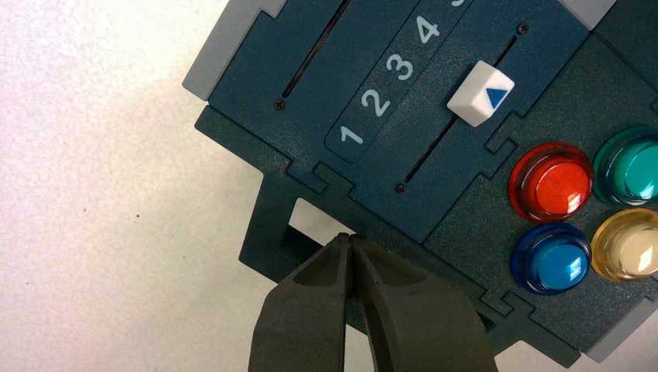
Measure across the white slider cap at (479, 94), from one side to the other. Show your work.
True span ≈ 1.4 cm
Edge pixels: (462, 81), (497, 107)
Apparent span = sqrt((497 - 462)^2 + (107 - 81)^2) = 44 px
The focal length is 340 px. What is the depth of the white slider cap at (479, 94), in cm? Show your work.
Distance = focal length * true span / apparent span = 340 * 1.4 / 44 = 10.8 cm
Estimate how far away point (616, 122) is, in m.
0.123
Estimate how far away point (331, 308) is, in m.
0.077
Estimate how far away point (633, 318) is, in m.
0.149
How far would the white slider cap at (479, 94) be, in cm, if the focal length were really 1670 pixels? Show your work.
Distance = focal length * true span / apparent span = 1670 * 1.4 / 44 = 53.1 cm
